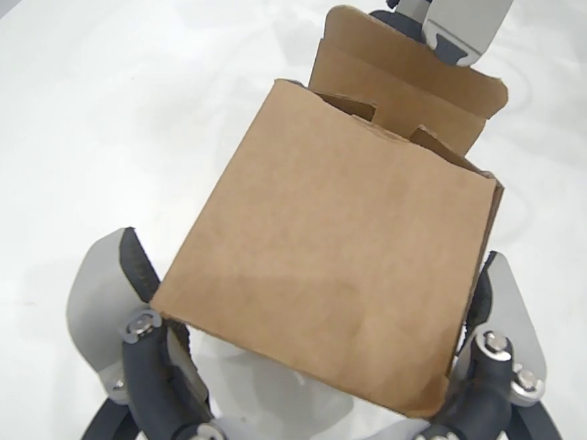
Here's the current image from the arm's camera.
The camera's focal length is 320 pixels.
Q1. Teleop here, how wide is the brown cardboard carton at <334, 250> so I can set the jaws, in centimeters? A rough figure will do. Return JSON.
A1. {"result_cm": 8}

